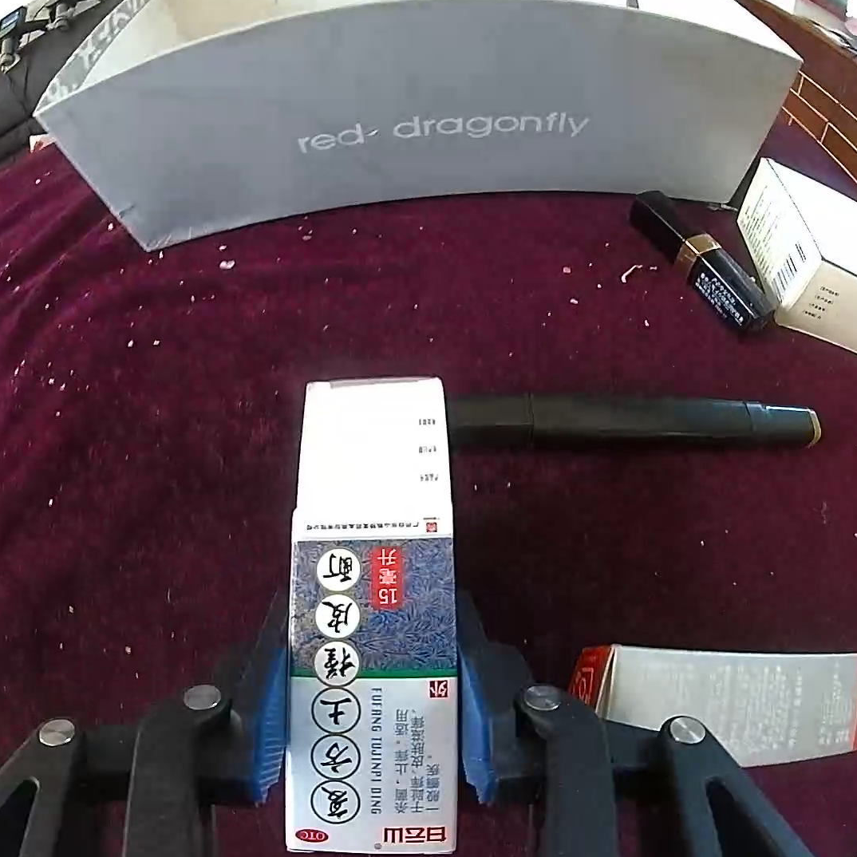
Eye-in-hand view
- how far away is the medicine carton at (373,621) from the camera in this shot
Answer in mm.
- 91 millimeters
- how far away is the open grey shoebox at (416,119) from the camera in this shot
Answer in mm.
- 136 millimeters
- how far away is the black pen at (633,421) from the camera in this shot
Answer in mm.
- 122 millimeters
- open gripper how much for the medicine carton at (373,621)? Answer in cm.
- 3.2 centimeters
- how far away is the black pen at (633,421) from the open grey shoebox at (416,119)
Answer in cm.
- 12.4 centimeters
